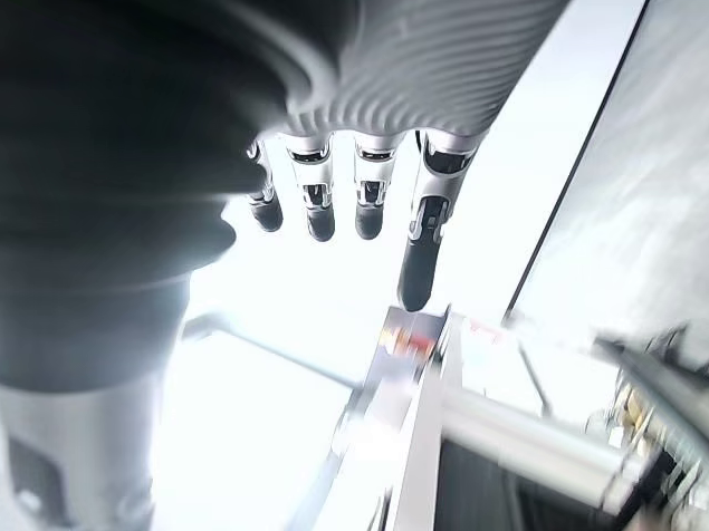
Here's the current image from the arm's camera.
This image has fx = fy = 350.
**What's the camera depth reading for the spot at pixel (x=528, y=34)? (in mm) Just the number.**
63

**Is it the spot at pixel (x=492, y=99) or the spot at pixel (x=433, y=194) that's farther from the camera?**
spot at pixel (x=433, y=194)

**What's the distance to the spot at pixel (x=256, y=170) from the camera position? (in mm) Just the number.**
58

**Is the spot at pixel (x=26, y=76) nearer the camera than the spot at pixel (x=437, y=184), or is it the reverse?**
spot at pixel (x=26, y=76)

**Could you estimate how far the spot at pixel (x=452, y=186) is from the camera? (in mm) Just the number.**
128

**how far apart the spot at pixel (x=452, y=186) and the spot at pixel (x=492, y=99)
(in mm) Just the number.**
48

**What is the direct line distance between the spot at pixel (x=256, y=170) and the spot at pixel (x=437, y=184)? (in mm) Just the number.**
83

